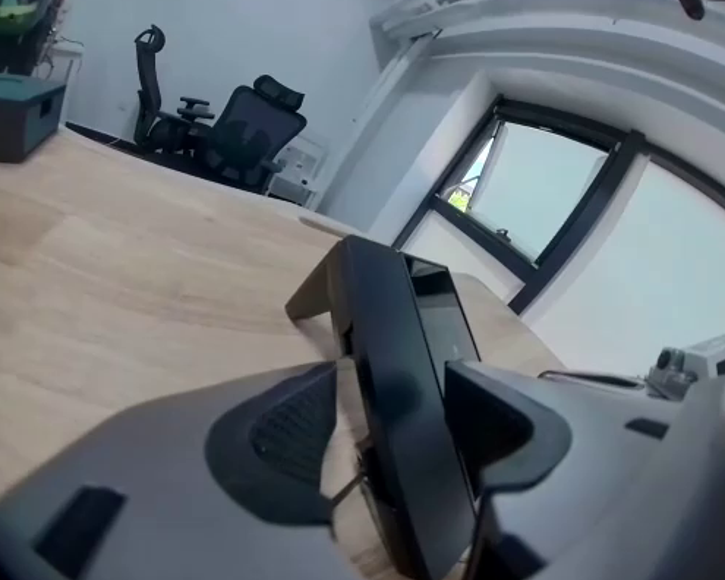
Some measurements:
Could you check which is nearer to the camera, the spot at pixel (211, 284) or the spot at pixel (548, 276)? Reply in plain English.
It looks like the spot at pixel (211, 284) is nearer.
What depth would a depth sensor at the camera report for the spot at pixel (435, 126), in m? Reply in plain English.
It's roughly 1.032 m from the lens.
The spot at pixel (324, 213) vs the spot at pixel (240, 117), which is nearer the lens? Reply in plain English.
The spot at pixel (240, 117) sits closer.
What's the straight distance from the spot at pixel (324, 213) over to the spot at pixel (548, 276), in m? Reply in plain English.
Looks like 1.822 m.
